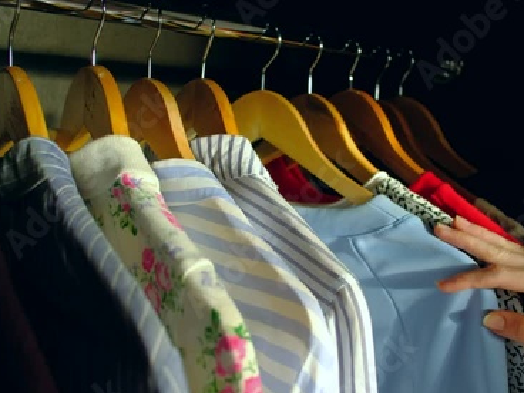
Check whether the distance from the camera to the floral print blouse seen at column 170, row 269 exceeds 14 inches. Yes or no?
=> Yes.
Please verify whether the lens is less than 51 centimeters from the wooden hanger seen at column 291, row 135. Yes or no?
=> No.
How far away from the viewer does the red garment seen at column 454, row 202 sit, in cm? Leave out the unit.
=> 106.0
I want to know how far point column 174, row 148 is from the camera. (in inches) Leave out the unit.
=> 36.7
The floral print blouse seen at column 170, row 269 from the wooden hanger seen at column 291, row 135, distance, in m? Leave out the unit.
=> 0.341
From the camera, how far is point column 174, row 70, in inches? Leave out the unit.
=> 51.3
